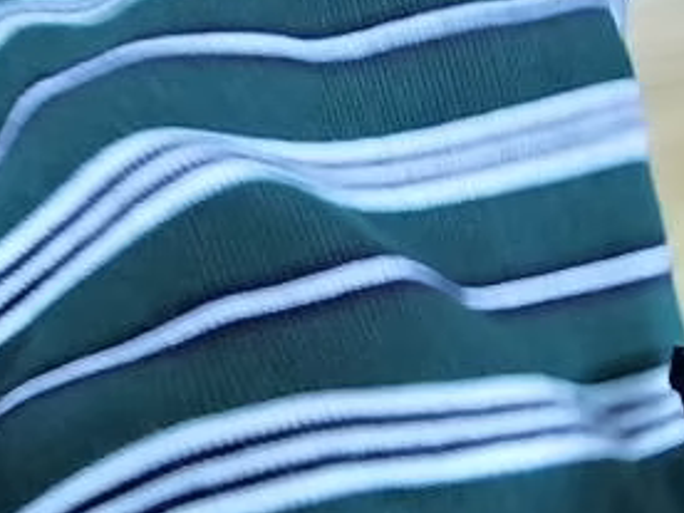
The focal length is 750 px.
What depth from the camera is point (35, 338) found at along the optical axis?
0.089 metres

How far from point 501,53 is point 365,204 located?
3.3 centimetres

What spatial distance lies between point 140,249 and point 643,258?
7.1cm

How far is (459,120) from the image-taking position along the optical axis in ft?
0.359

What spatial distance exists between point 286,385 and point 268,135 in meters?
0.046

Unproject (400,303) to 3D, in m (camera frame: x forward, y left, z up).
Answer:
(0.087, -0.007, -0.006)

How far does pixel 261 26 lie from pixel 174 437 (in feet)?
0.242

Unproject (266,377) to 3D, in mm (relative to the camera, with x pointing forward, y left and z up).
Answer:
(79, 8, -13)

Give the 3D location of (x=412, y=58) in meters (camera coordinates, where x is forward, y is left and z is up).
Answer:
(0.112, -0.010, 0.029)

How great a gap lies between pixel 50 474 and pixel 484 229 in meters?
0.062

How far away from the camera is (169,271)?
0.084m

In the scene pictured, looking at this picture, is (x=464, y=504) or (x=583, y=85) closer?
(x=464, y=504)

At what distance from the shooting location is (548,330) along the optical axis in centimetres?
10.1

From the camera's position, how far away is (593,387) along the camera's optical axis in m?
0.101

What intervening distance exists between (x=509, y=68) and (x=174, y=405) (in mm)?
72

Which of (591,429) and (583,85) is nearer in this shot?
(591,429)

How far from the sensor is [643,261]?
0.357ft

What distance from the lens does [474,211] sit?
0.343 feet

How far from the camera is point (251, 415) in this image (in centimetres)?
7.7

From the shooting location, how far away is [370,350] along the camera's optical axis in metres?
0.083
